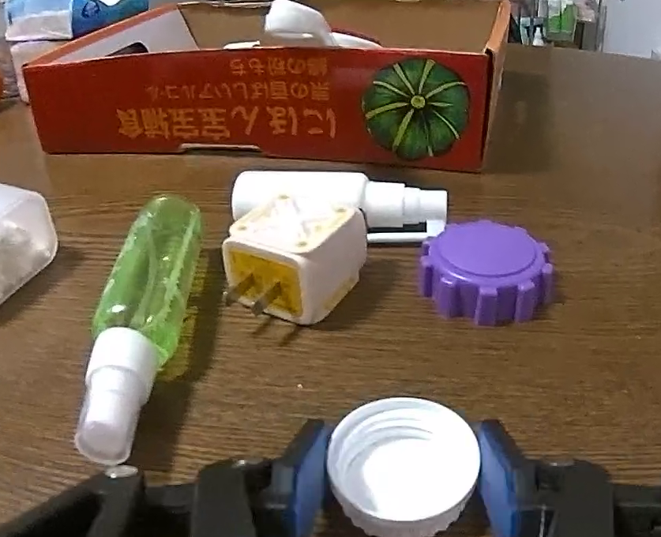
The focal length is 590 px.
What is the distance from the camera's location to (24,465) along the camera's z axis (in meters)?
0.17

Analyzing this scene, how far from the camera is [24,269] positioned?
256mm

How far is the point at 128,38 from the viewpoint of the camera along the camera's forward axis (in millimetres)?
477

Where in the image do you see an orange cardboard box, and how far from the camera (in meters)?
(276,113), 0.335 meters

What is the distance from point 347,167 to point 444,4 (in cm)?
23.7

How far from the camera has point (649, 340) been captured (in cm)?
19.9

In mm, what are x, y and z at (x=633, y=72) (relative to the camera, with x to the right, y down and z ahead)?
(306, -208, 525)

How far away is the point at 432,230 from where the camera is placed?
0.26 m

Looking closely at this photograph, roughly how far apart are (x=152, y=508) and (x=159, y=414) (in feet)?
0.33

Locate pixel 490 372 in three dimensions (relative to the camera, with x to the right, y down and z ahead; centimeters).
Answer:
(5.4, 3.5, 19.4)

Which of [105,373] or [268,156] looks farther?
[268,156]

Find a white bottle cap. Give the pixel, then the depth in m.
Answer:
(402, 472), 0.130 m

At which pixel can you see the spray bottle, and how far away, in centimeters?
(149, 272), 21.0 centimeters

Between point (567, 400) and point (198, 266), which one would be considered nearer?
point (567, 400)

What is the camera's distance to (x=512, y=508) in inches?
3.64

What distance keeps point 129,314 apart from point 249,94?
7.23 inches

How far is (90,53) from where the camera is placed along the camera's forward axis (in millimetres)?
434

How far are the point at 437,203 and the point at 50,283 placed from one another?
7.32 inches

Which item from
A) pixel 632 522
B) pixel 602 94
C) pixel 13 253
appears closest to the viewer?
pixel 632 522

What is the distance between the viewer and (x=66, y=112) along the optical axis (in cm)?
37.9
